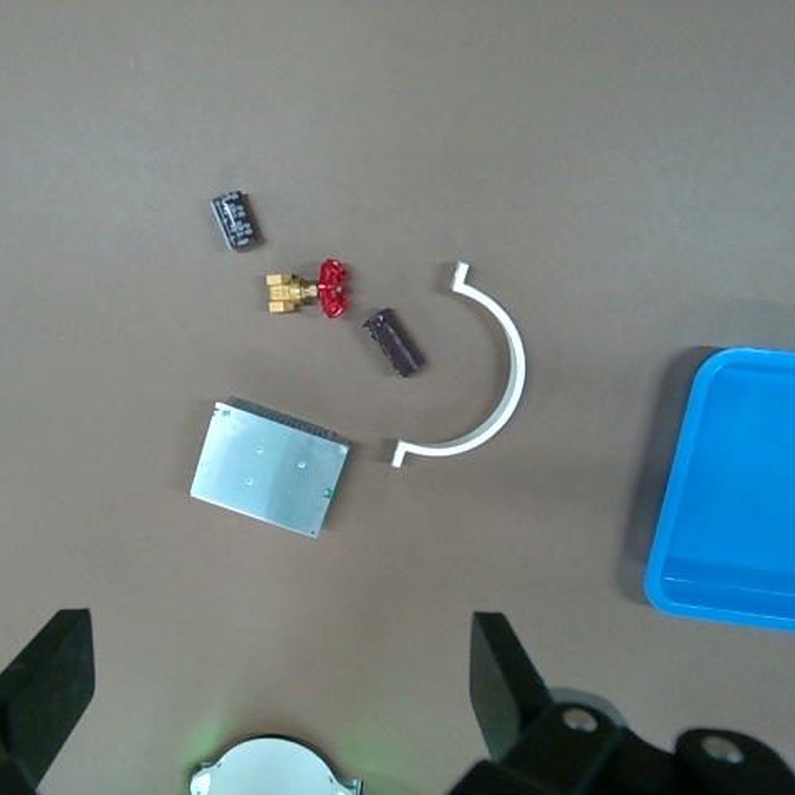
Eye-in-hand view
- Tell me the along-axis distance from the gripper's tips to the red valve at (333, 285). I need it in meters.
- Projected onto the approach axis, the distance from the fingertips to the red valve at (333, 285) comes to 0.411 m.
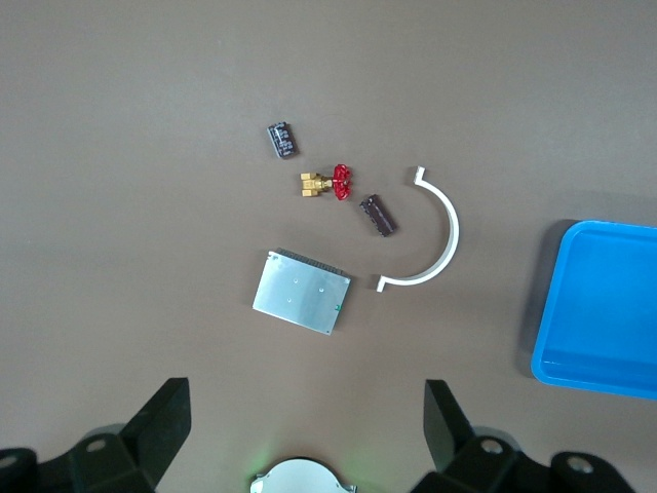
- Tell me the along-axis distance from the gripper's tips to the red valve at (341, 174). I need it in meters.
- Projected onto the approach axis, the distance from the fingertips to the red valve at (341, 174) comes to 0.418 m.
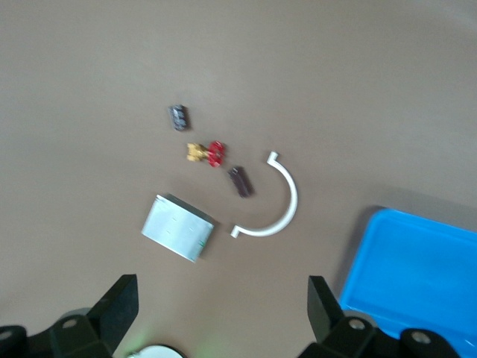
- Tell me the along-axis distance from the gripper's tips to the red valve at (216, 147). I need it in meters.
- Projected onto the approach axis, the distance from the fingertips to the red valve at (216, 147) comes to 0.416 m.
